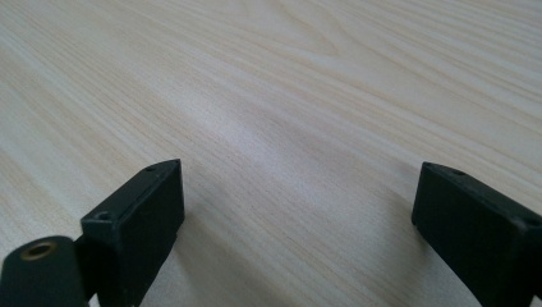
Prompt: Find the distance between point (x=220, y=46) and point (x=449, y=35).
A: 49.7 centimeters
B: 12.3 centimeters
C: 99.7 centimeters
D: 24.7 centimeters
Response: B: 12.3 centimeters

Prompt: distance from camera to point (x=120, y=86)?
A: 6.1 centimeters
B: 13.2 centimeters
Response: B: 13.2 centimeters

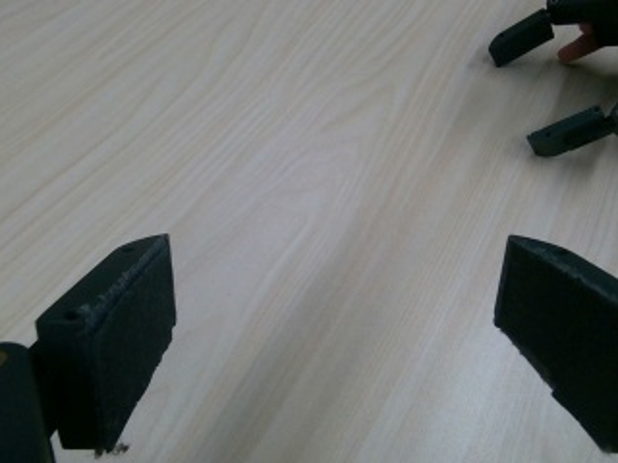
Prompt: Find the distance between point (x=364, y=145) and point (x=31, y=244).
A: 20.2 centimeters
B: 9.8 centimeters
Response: A: 20.2 centimeters

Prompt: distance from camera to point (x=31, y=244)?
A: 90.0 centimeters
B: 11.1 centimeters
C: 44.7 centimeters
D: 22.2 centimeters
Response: D: 22.2 centimeters

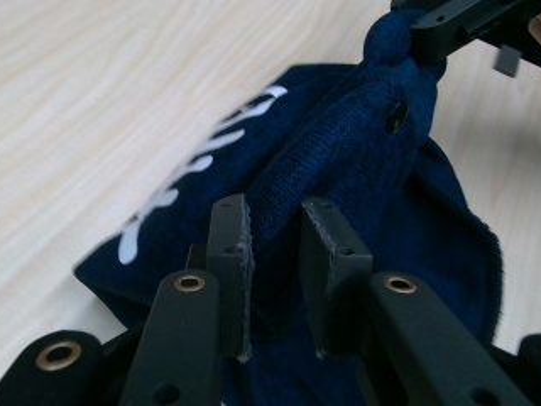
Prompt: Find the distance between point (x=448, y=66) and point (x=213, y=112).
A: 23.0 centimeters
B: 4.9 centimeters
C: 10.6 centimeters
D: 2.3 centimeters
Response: A: 23.0 centimeters

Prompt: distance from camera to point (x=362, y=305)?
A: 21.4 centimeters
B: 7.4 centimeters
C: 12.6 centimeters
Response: B: 7.4 centimeters

